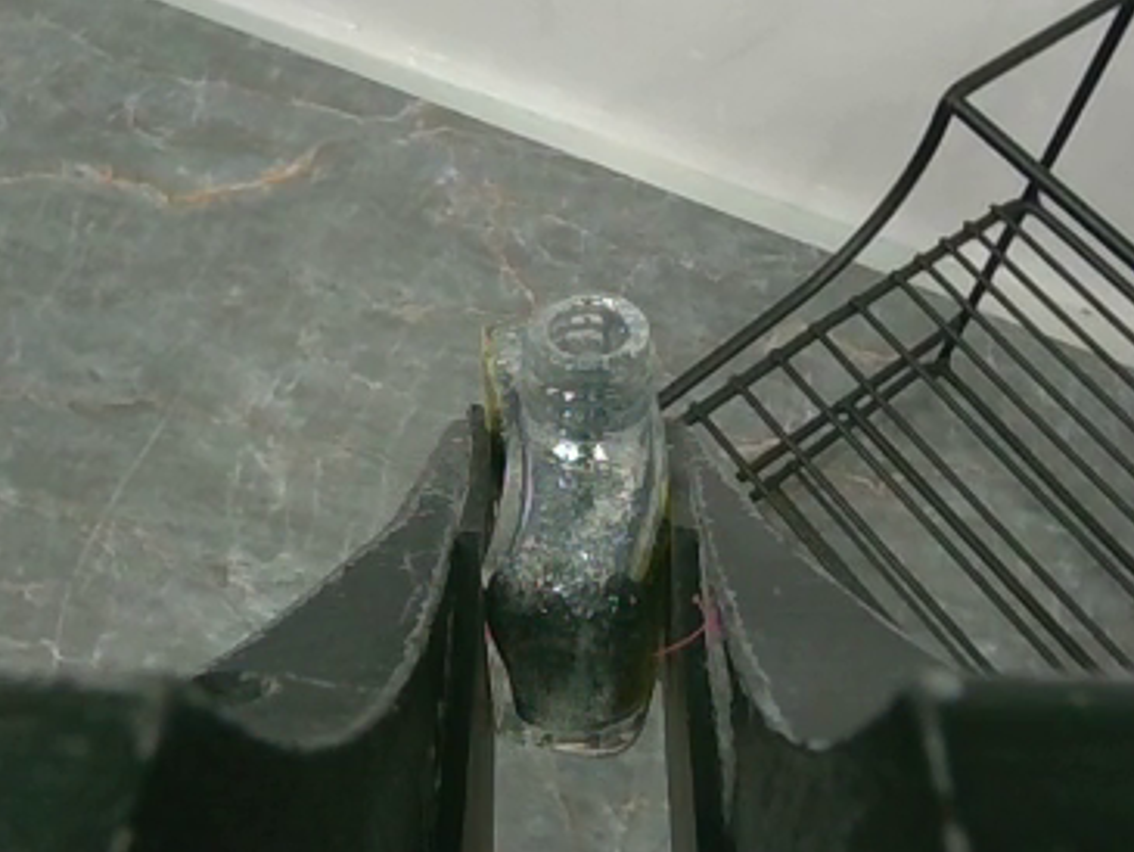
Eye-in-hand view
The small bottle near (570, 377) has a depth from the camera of 0.122 m.
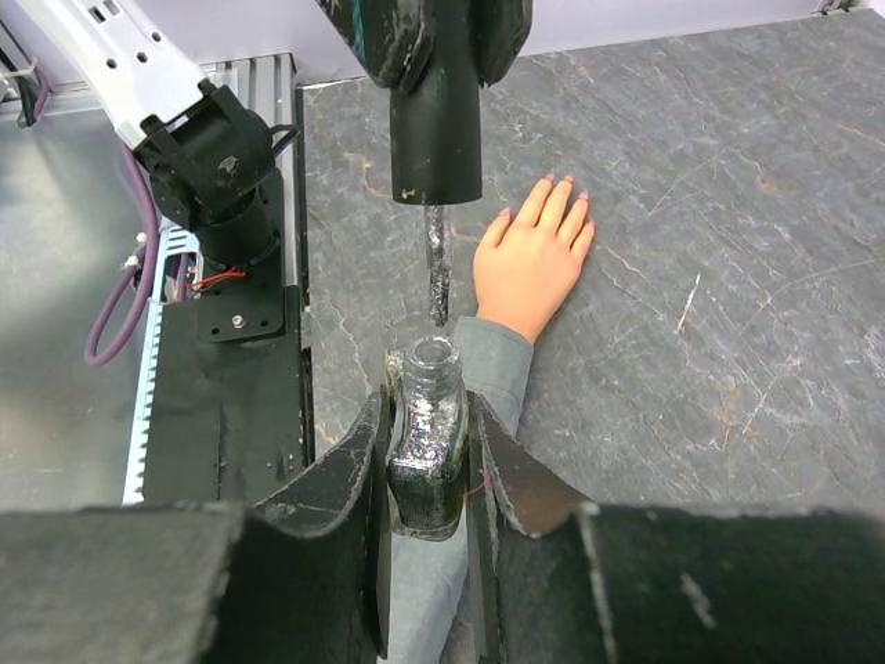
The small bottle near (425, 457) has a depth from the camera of 0.109 m.
